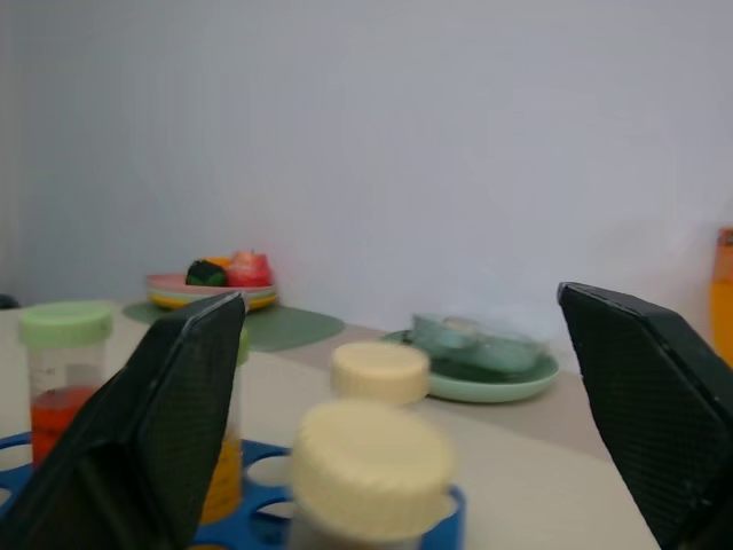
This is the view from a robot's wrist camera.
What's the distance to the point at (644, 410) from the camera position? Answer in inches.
2.7
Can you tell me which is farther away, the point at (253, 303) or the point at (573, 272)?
point at (253, 303)
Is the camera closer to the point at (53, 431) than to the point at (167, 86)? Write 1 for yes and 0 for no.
1
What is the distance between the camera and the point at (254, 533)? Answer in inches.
6.8
